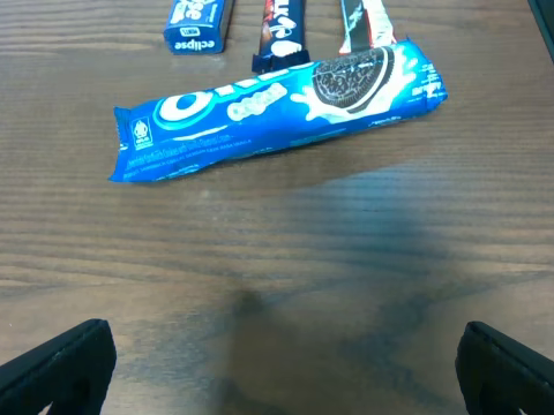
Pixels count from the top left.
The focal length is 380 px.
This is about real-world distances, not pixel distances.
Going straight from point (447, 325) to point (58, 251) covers 8.0 inches.
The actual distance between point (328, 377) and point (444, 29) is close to 9.7 inches.
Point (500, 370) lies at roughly 3.0 inches from the camera.
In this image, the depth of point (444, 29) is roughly 10.4 inches.
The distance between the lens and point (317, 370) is 6.6 inches.
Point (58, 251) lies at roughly 8.1 inches from the camera.
